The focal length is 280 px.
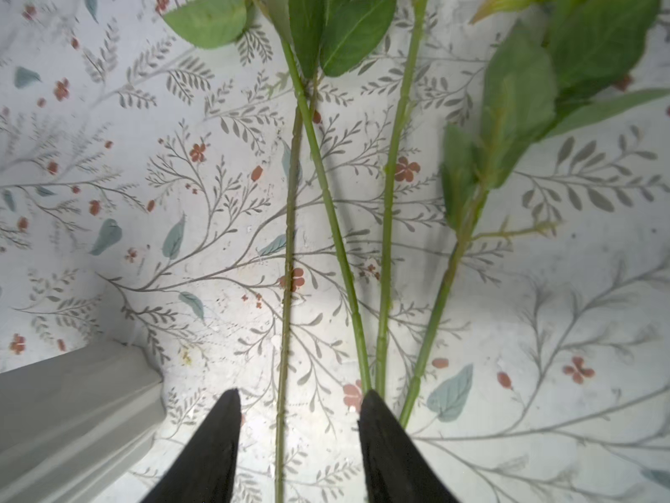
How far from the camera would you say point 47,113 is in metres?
0.20

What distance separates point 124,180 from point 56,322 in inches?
4.78

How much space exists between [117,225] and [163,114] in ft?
0.28

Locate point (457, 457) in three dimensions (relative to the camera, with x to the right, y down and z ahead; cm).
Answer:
(6.4, 10.4, 16.3)

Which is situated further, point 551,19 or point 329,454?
point 329,454

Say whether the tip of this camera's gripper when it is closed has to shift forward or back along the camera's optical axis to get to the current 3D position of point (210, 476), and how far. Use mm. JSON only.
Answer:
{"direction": "back", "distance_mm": 37}

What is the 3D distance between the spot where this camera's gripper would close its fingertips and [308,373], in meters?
0.08

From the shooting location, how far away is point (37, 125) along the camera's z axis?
0.21 meters

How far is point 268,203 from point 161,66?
130mm

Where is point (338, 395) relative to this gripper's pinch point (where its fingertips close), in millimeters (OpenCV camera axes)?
(14, 32, 77)

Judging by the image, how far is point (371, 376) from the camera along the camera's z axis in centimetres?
16.9

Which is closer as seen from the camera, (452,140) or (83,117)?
(452,140)

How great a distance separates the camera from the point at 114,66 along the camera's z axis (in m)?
0.20

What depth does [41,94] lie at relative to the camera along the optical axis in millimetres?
205

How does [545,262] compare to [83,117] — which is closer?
[545,262]

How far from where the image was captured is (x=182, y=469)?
0.06 metres

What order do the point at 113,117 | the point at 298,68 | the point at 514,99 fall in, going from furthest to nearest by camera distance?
the point at 113,117 > the point at 298,68 > the point at 514,99

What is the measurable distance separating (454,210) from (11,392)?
0.763 feet

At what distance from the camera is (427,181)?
16.7 centimetres

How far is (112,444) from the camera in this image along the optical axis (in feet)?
0.47

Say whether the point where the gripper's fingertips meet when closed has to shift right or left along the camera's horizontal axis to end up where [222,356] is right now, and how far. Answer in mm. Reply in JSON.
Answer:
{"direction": "left", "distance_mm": 63}

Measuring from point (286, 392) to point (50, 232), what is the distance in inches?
8.85

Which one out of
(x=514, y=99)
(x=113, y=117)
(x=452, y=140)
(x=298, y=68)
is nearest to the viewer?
(x=514, y=99)

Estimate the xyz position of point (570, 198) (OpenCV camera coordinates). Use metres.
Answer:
(0.119, -0.026, 0.159)

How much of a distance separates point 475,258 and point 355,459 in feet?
0.42

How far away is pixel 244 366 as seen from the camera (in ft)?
0.59

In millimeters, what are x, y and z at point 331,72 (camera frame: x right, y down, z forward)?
(-3, -100, 167)
